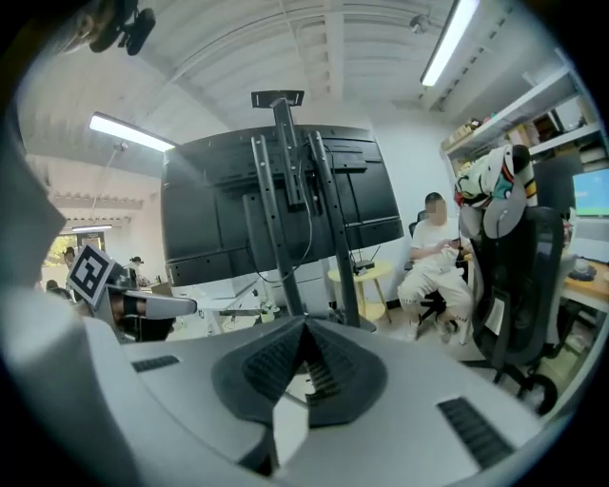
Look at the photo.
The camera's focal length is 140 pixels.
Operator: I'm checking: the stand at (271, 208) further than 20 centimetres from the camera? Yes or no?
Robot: yes
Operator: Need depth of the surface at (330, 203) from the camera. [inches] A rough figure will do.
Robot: About 19 inches from the camera.
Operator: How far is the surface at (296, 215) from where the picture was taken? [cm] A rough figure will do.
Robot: Around 56 centimetres.
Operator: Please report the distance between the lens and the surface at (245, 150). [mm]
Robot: It's about 477 millimetres away.
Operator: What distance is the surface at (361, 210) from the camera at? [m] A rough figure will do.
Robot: Depth: 0.65 metres.
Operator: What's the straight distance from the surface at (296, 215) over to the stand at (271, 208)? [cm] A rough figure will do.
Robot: Around 14 centimetres.
